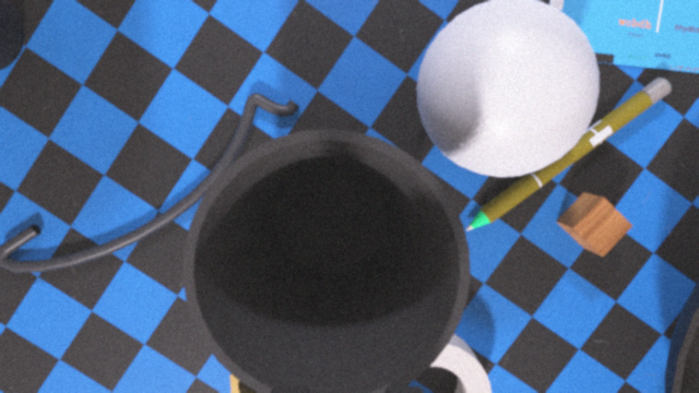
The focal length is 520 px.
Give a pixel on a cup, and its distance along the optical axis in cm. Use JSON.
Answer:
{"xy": [327, 265], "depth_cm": 23.9}

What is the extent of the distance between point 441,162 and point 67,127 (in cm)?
16.8

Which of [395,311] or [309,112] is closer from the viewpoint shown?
[395,311]

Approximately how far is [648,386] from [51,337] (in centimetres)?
28.6

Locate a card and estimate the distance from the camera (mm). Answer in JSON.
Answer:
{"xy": [639, 31], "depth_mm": 233}

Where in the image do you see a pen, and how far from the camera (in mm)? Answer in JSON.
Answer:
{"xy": [582, 147], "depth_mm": 231}

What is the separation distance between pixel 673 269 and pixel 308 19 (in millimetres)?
205

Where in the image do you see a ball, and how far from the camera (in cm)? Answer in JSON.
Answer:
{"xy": [508, 87], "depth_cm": 17.0}

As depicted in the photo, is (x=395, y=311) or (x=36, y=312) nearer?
(x=395, y=311)

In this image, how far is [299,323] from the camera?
0.191 meters

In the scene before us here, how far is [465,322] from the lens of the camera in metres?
0.248

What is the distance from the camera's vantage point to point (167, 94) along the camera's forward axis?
9.14 inches

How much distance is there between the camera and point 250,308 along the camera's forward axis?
178mm

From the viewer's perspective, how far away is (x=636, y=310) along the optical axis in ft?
0.819

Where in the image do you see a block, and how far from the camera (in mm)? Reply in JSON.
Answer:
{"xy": [594, 223], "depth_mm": 225}

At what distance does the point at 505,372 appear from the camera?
252mm

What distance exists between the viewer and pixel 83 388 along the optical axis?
0.248 m

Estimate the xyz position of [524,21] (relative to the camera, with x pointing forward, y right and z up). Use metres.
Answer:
(0.174, 0.058, 0.058)

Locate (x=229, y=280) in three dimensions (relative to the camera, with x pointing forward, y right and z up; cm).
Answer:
(17.2, -3.9, -2.8)

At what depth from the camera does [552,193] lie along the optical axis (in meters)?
0.242

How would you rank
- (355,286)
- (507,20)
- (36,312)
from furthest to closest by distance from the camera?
(36,312) → (355,286) → (507,20)

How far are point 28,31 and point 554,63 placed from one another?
215mm
